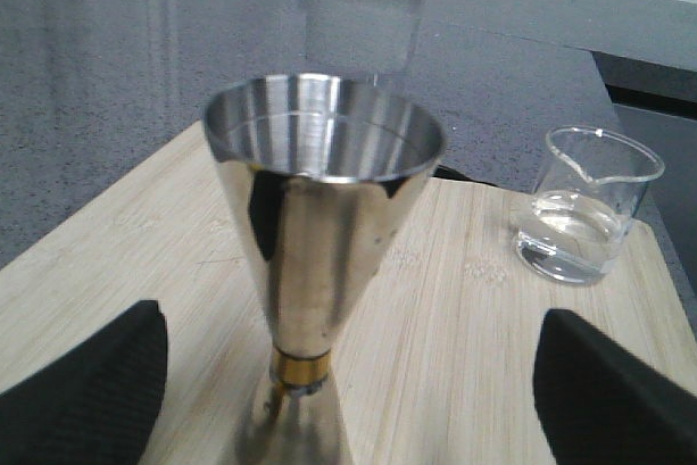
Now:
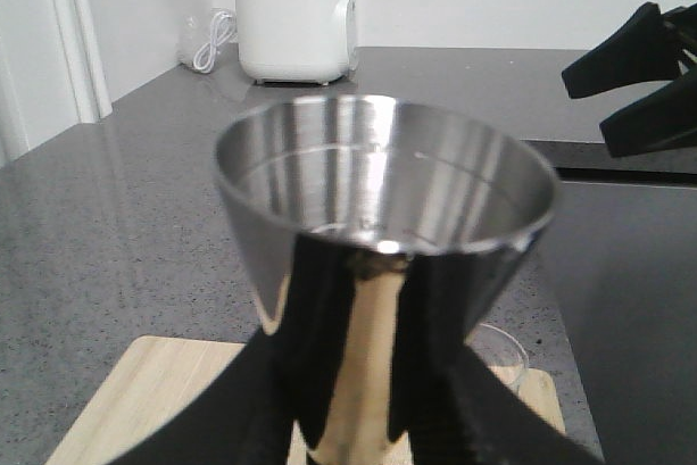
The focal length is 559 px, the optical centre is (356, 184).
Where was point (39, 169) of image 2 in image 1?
out of view
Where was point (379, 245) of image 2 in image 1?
moved
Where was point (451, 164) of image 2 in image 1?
moved
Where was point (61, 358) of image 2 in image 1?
[120, 130]
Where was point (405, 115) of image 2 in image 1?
moved
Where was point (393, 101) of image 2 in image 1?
moved
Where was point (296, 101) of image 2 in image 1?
moved
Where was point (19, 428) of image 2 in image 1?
[73, 173]
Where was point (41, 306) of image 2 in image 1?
[100, 88]
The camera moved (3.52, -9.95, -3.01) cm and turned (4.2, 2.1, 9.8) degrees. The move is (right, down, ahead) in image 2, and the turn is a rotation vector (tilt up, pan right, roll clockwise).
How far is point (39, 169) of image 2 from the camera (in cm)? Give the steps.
Same point in image 1: out of view, so can't triangulate
Depth by eye: about 65.9 cm
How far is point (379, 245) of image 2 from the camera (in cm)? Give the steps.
Same point in image 1: it moved, so can't triangulate
Depth by eye: about 5.4 cm
